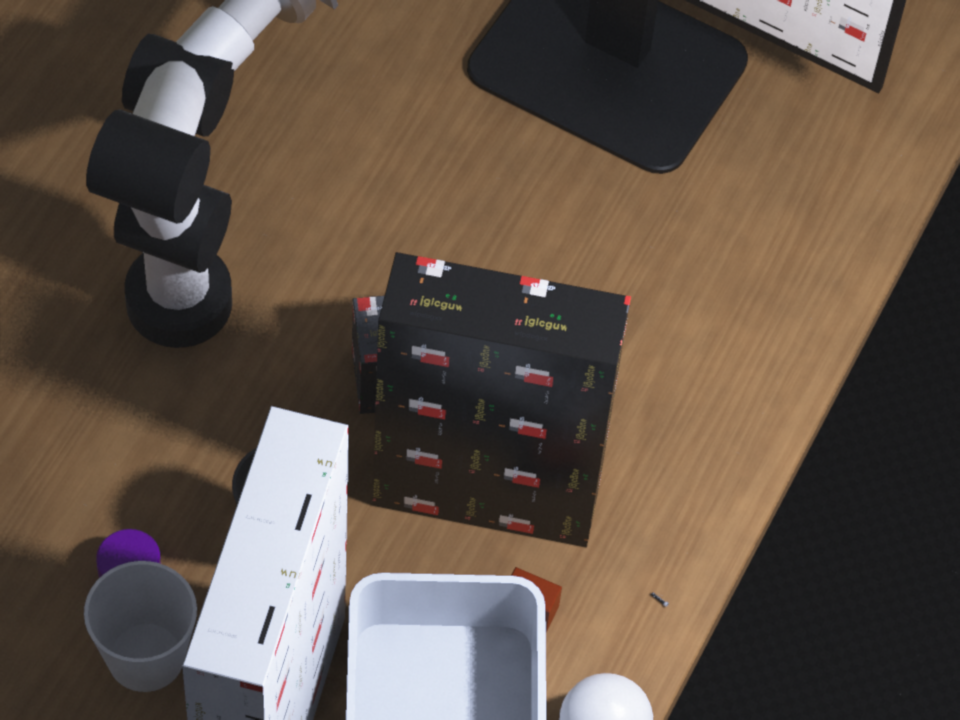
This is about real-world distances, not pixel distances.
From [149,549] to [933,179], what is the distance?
0.788 metres

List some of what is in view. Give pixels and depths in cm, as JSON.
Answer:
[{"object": "box", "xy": [276, 581], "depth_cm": 210.3}]

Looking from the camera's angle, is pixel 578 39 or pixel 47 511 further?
pixel 578 39

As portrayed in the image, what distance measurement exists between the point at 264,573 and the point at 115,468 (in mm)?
430

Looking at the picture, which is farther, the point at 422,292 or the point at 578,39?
the point at 578,39

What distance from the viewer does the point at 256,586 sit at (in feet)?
6.892

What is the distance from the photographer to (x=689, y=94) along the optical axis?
2716 millimetres

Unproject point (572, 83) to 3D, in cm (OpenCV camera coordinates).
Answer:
(8.4, -25.0, 271.6)

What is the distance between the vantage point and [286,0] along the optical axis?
2.609 metres

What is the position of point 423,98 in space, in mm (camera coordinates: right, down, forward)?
(-51, -236, 2712)

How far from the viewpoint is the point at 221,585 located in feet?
6.889

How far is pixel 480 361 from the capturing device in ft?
7.431

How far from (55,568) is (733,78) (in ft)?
2.519

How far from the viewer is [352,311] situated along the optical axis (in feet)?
8.507

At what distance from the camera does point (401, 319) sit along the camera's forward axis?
7.360 ft

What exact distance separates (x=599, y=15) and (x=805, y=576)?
1.029 meters

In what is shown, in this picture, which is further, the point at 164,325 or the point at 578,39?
the point at 578,39

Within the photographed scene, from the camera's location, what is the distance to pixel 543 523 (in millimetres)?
2463
